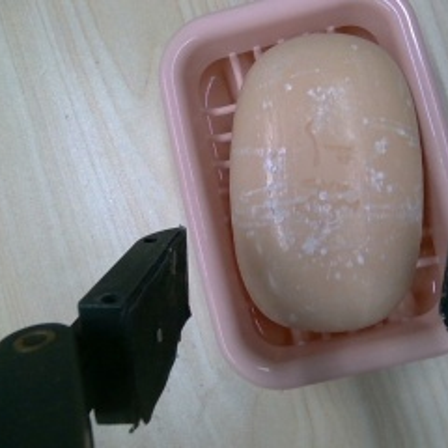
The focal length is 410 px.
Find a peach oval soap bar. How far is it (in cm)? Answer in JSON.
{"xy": [327, 154], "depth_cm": 11.5}
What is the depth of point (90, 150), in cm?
16.8
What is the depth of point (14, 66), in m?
0.172
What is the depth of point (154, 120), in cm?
16.6
